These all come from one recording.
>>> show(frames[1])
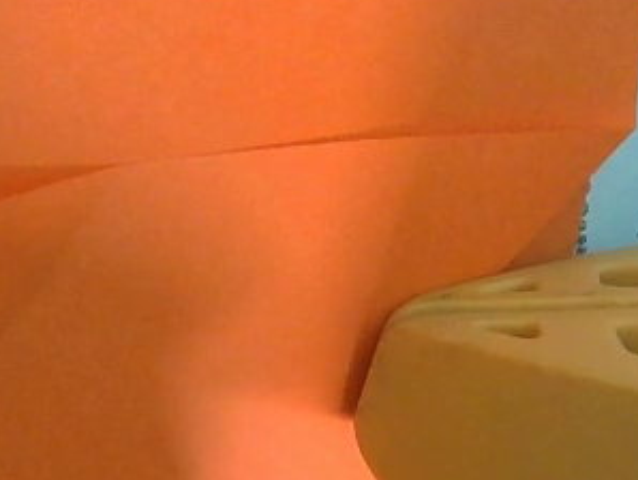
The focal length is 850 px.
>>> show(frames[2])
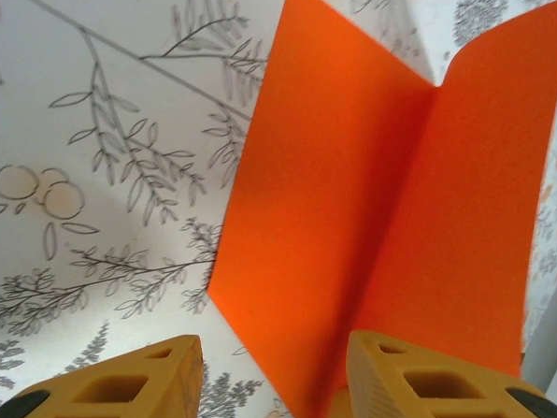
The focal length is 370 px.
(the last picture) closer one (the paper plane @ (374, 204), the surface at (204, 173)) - the surface at (204, 173)
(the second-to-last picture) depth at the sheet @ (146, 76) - 6.5 cm
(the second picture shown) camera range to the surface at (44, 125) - 8.1 cm
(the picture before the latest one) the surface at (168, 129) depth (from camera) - 6.7 cm
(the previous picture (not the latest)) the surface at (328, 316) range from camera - 8.6 cm
